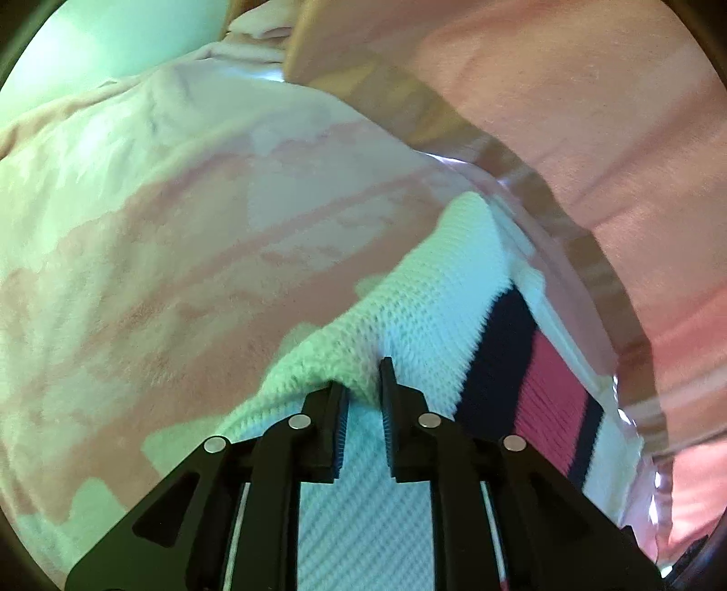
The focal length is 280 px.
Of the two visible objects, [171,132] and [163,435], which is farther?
[171,132]

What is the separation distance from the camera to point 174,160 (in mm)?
151

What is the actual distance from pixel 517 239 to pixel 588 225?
0.10 m

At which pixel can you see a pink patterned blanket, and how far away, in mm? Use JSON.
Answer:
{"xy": [173, 237], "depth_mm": 131}

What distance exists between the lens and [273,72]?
23.3 centimetres

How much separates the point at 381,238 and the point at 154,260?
152 millimetres

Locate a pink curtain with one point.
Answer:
[591,114]

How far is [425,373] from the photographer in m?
0.13

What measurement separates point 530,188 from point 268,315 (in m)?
0.30

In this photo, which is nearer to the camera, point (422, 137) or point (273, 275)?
point (273, 275)

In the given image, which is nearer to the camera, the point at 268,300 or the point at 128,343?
the point at 128,343

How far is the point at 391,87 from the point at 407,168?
94mm

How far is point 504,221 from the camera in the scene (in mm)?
291

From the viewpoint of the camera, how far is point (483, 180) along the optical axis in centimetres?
28.9

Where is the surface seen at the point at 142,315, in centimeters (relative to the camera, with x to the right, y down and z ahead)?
(-11.1, 1.1, 10.8)

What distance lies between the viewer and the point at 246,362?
0.12m

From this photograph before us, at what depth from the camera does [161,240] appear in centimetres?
12.6

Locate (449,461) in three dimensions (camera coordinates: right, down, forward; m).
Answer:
(0.022, 0.043, 0.059)

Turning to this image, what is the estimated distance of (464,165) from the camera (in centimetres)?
28.6
